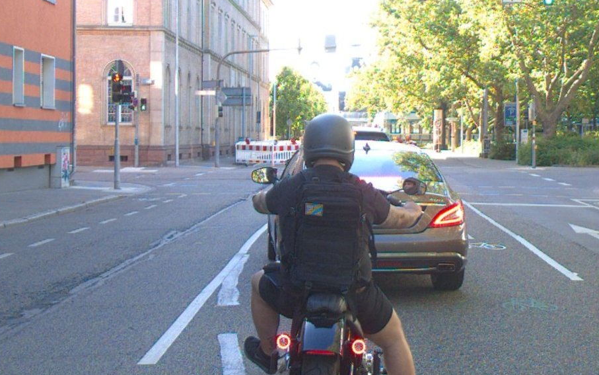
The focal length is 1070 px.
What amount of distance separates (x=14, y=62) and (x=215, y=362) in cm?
2033

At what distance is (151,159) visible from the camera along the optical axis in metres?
48.7

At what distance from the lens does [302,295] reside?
506 centimetres

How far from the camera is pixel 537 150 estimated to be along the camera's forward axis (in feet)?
180

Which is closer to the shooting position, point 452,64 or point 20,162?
point 20,162

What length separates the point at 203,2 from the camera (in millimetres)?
60545

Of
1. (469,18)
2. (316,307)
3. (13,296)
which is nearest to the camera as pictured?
(316,307)

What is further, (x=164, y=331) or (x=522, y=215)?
(x=522, y=215)

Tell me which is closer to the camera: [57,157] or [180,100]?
[57,157]

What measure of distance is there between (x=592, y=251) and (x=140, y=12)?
36871 millimetres

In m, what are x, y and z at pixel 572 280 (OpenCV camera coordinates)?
(2.92, 0.96, 11.32)

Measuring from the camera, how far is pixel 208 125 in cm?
6101

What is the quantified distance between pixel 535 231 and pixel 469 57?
53416 millimetres

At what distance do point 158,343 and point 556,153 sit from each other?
47.9 meters

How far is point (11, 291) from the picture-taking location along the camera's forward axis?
11.2 m

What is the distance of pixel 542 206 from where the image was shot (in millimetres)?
23707

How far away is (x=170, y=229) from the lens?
18.3 m

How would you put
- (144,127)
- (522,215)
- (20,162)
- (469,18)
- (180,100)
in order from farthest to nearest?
(469,18)
(180,100)
(144,127)
(20,162)
(522,215)

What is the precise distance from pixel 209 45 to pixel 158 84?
12.8m

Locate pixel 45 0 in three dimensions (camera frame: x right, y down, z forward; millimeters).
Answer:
(-6746, -4757, 28788)

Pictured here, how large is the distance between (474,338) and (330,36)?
145ft

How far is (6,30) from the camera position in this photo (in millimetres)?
25737

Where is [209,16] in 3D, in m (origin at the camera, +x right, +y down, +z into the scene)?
(-5.10, -9.23, 60.81)
